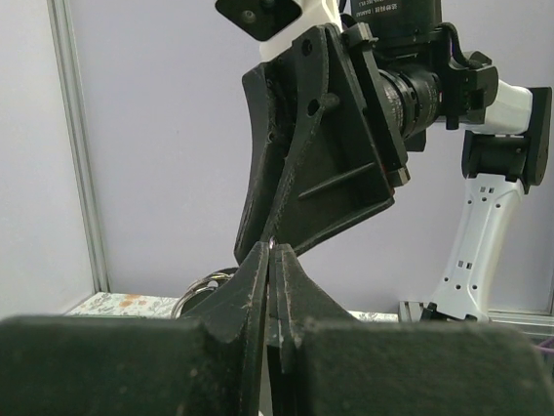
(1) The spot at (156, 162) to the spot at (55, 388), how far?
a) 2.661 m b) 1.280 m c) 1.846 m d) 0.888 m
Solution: d)
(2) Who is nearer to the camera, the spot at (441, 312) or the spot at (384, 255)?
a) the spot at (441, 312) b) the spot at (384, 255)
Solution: a)
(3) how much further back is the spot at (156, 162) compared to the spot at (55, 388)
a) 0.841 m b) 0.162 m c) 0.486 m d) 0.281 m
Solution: a)
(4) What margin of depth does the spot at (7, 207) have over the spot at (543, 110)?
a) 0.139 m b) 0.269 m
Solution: b)
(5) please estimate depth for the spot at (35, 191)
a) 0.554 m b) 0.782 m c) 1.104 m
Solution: b)
